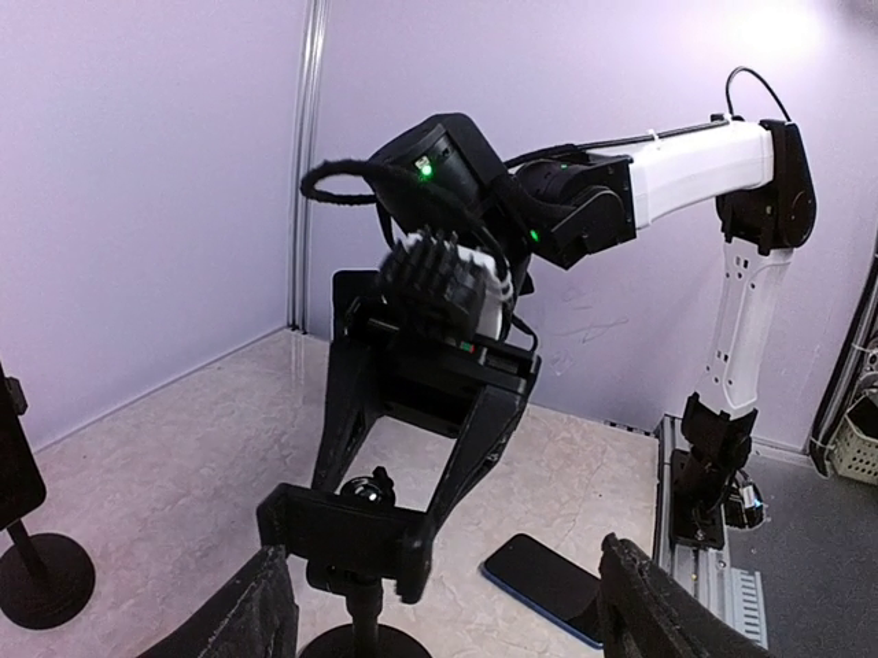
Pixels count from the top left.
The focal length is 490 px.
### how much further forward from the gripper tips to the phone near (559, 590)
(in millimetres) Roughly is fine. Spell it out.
one hundred ninety-three millimetres

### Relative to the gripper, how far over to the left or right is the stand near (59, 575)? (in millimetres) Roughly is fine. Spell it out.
left by three hundred forty-seven millimetres

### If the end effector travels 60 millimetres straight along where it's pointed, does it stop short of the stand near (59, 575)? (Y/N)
Y

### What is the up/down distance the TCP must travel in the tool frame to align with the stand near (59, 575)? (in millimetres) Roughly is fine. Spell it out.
down by two hundred forty-seven millimetres

